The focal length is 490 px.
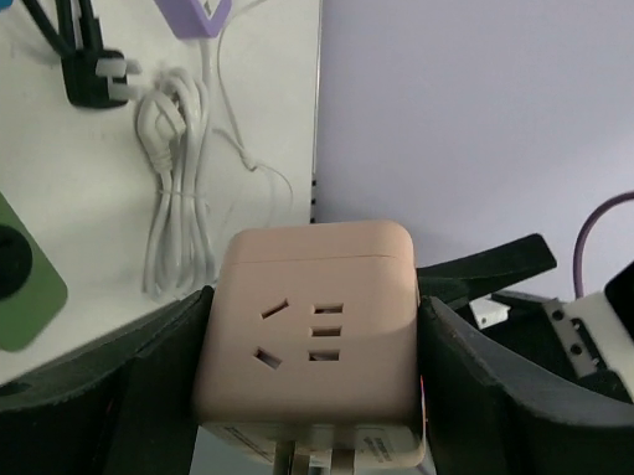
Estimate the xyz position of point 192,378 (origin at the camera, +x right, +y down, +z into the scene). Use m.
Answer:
(-0.031, 0.036, 0.122)

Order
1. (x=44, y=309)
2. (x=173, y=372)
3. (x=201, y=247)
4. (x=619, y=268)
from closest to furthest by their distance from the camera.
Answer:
(x=173, y=372) → (x=44, y=309) → (x=201, y=247) → (x=619, y=268)

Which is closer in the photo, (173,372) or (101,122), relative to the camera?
(173,372)

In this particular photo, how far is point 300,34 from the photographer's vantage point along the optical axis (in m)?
0.611

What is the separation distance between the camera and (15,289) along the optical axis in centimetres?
24.3

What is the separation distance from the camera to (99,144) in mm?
324

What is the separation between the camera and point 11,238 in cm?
23.8

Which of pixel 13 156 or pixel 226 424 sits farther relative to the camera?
pixel 13 156

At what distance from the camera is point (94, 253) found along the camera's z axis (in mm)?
330

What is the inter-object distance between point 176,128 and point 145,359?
0.931ft

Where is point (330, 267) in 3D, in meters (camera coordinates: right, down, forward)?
(0.004, 0.008, 0.130)

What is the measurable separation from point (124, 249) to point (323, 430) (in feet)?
0.936

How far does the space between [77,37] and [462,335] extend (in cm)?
29.0

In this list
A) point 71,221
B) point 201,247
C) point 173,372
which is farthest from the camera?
point 201,247

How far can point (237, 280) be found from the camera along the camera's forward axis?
13.2 centimetres

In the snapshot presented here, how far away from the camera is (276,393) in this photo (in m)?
0.113

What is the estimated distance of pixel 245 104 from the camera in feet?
1.641

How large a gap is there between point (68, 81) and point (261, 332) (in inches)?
9.58

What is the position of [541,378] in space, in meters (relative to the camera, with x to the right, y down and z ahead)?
(0.040, 0.025, 0.084)

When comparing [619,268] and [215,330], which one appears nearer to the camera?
[215,330]

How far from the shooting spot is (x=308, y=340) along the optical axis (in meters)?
0.119

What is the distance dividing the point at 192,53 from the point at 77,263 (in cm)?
19.8

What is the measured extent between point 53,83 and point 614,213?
2.231ft
